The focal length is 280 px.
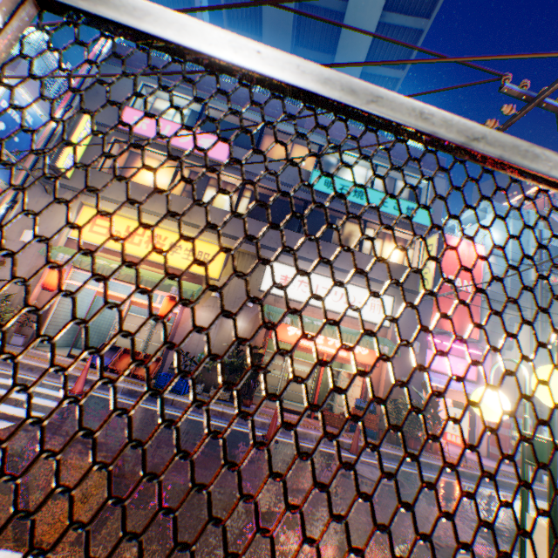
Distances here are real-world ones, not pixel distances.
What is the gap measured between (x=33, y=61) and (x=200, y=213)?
36.5ft

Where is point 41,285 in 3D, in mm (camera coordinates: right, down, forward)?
(-8090, 223, 9500)

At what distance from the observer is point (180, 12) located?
3.19 m

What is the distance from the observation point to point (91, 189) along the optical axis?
44 cm

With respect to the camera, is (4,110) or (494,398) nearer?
(4,110)

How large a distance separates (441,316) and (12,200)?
1443 centimetres

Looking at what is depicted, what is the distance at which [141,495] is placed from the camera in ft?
11.0

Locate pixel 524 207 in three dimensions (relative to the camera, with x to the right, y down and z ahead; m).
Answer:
(21.83, -6.32, 24.81)

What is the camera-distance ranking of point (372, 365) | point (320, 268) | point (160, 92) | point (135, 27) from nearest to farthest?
point (372, 365)
point (135, 27)
point (320, 268)
point (160, 92)

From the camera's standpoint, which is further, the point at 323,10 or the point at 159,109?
the point at 323,10

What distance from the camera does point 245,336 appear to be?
34.3 ft

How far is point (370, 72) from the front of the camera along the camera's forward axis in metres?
21.8

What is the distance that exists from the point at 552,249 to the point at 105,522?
21.9 m

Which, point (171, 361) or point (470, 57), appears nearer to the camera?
point (470, 57)

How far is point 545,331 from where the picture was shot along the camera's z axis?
11.0 metres

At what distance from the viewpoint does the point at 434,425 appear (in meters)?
10.4

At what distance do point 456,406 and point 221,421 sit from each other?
8.53 meters

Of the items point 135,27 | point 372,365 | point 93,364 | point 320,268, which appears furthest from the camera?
point 320,268

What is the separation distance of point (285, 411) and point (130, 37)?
10978 millimetres

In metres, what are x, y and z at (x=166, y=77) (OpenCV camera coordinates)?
(-4.91, -8.84, 12.22)

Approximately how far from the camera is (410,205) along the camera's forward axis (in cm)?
1259

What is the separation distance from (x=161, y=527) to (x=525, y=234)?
19.6 m

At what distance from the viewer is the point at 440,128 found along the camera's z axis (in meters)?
0.55
